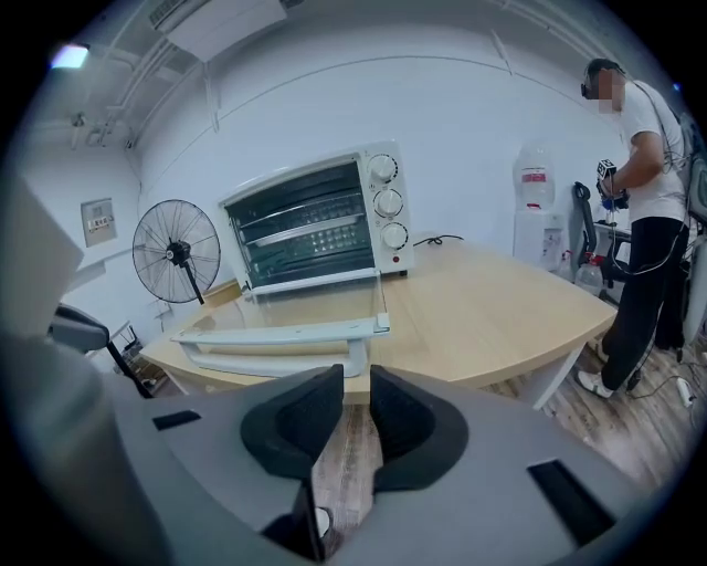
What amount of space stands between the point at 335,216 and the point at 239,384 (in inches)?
13.22

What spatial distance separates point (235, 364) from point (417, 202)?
124.1 centimetres

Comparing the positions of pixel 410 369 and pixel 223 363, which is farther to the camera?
pixel 223 363

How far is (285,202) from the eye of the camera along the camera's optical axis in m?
0.333

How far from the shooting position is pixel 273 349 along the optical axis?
7.79 inches

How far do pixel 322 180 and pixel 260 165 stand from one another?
1.183m

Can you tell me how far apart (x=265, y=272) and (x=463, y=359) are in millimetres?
452

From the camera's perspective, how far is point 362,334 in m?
0.138

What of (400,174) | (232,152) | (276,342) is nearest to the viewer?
(276,342)

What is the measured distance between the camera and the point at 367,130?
2.925 feet

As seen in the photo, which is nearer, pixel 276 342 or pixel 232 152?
pixel 276 342

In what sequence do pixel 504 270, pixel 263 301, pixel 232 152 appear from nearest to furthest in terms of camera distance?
pixel 504 270 → pixel 263 301 → pixel 232 152

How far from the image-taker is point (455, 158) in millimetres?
896

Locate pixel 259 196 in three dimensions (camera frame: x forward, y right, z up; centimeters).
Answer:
(31.5, -21.3, 19.2)

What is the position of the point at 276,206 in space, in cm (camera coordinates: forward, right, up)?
(33.7, -17.7, 17.4)

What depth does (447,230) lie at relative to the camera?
110.0 cm

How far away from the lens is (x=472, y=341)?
0.520 feet

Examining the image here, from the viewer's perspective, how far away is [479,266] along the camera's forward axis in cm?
33.8

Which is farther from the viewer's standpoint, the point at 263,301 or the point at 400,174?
the point at 263,301

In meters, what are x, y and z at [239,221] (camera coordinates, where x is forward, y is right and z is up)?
(0.349, -0.286, 0.151)

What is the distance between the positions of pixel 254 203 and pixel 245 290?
8.47 inches

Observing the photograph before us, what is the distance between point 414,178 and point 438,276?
985 millimetres

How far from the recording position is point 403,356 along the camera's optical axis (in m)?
0.165
